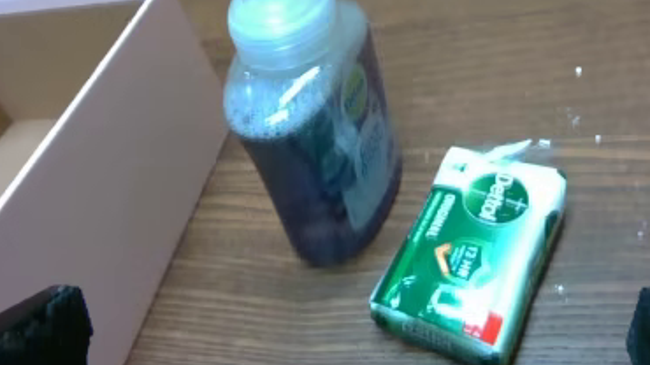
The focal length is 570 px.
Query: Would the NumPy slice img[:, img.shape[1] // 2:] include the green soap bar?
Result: yes
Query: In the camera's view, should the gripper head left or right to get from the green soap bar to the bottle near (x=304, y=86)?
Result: left
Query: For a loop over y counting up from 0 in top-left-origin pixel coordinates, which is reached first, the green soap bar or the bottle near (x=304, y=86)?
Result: the bottle
